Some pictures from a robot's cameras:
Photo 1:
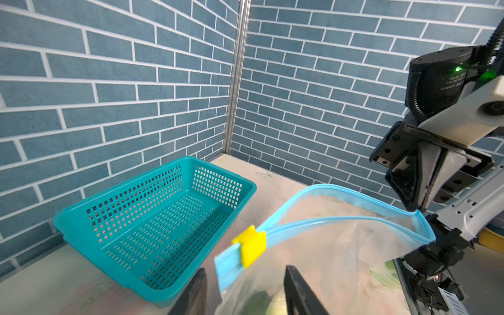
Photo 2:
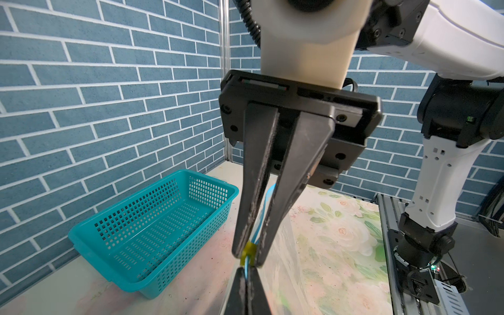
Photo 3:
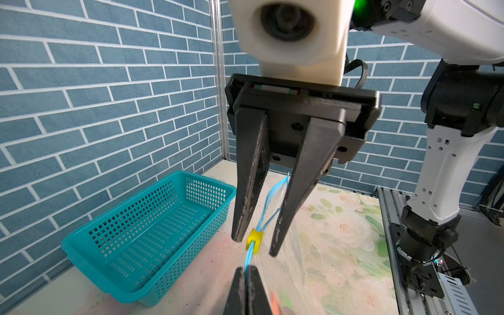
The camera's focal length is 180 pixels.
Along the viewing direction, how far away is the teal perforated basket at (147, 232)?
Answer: about 53.1 cm
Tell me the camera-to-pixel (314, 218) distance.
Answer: about 57.4 cm
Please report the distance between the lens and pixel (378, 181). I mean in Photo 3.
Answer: about 69.9 cm
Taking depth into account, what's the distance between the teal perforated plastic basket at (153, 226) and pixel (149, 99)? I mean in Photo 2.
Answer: about 36.9 cm
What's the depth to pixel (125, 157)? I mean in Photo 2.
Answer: about 52.9 cm
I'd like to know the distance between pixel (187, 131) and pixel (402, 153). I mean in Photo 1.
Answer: about 59.1 cm
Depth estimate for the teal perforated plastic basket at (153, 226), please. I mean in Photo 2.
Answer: about 54.9 cm
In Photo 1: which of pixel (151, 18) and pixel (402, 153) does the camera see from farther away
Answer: pixel (151, 18)
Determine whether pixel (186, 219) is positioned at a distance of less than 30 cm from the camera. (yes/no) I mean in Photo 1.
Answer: no
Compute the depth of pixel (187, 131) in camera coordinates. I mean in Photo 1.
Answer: about 63.5 cm
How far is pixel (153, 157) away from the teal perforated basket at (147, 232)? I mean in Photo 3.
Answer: about 22.9 cm
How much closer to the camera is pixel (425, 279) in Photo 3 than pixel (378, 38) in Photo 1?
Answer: 18.1 cm
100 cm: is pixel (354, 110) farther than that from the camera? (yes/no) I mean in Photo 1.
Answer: no
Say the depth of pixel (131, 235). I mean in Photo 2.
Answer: about 50.8 cm
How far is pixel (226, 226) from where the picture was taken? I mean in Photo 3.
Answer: about 55.0 cm
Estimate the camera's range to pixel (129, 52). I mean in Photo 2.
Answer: about 47.7 cm
